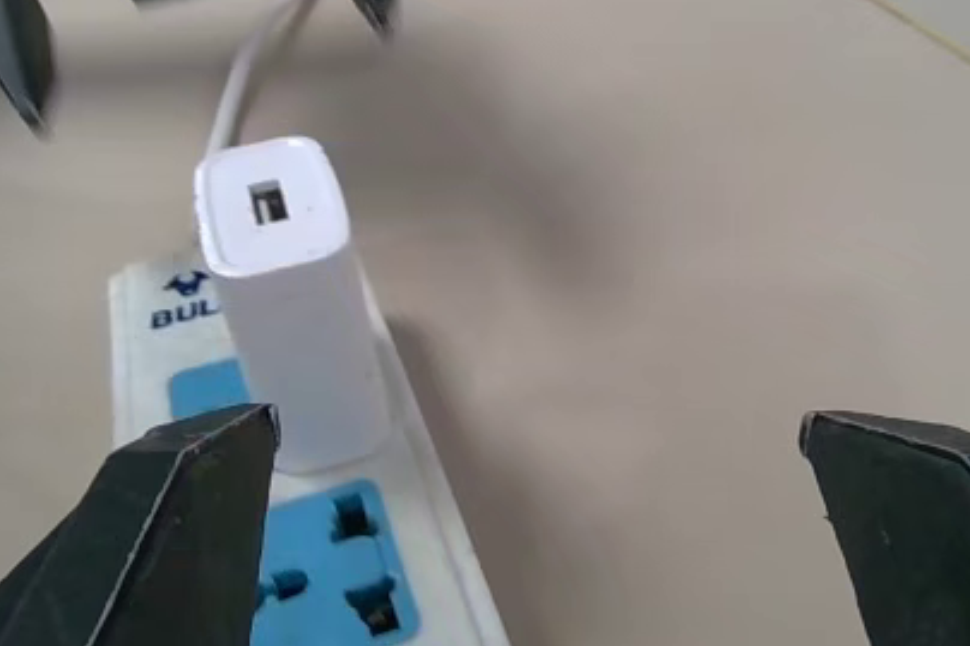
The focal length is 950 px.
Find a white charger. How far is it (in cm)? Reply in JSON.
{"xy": [274, 229], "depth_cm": 15.8}
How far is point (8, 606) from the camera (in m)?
0.063
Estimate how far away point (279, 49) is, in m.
0.353
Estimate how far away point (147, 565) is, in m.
0.065
